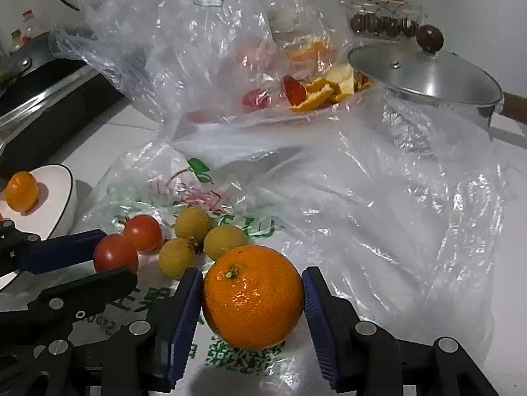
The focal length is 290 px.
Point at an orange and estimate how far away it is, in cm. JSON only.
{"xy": [254, 298], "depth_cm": 10.1}
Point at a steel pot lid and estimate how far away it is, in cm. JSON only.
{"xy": [423, 70], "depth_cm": 20.6}
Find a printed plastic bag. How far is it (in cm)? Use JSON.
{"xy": [179, 35], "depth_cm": 25.6}
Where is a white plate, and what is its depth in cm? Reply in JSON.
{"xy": [51, 216], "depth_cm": 23.4}
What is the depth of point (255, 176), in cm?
19.0
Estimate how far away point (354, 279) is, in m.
0.15
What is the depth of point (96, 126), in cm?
38.7
